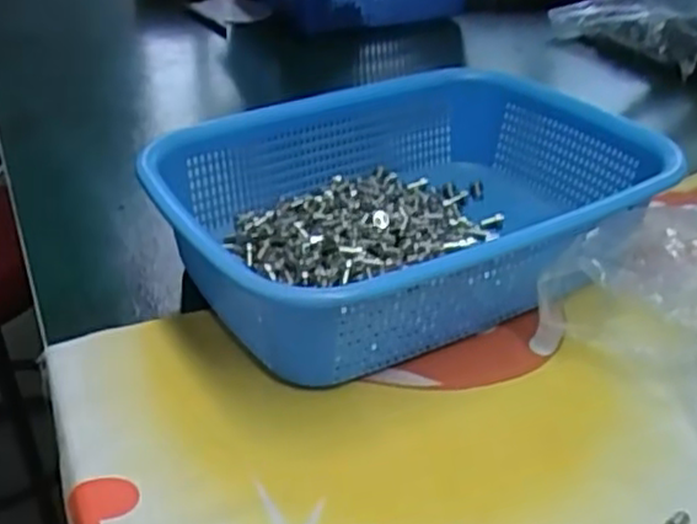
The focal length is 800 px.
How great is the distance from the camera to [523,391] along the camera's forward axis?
397 mm

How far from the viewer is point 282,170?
0.536m

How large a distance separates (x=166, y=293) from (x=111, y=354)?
0.215ft

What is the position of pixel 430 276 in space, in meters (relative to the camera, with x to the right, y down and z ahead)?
(0.038, 0.006, 0.369)

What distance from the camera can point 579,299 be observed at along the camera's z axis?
17.91 inches

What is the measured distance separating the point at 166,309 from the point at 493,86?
274 millimetres

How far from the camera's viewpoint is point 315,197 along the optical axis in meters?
0.526

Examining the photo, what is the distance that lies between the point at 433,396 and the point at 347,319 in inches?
2.56

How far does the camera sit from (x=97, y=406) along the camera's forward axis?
0.388m

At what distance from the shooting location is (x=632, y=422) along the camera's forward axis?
14.98 inches

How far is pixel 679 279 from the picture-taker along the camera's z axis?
1.299ft

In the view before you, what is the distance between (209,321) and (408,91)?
21.9cm

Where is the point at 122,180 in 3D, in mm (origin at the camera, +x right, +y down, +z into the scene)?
(-170, -61, 591)

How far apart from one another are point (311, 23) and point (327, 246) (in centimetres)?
47.8

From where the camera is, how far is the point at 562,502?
1.126ft

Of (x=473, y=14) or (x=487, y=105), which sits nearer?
(x=487, y=105)

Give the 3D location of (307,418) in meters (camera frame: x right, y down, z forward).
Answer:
(-0.019, 0.074, 0.380)

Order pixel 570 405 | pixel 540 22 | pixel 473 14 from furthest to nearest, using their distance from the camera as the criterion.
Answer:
pixel 473 14, pixel 540 22, pixel 570 405

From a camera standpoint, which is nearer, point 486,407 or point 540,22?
point 486,407

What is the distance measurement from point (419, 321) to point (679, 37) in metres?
0.516

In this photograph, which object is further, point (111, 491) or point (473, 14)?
point (473, 14)

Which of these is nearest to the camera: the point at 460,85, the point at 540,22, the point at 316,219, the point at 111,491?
the point at 111,491

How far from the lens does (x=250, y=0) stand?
100.6 cm
